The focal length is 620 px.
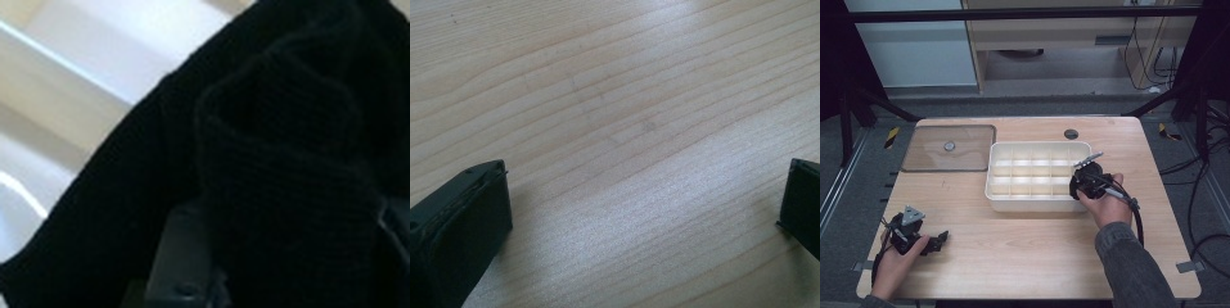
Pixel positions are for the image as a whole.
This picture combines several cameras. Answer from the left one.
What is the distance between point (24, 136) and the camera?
0.540 ft

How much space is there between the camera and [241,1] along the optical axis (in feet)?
0.61

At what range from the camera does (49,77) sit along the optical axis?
0.13 meters

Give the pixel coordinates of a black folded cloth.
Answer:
(284, 253)

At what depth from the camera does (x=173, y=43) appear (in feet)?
0.59
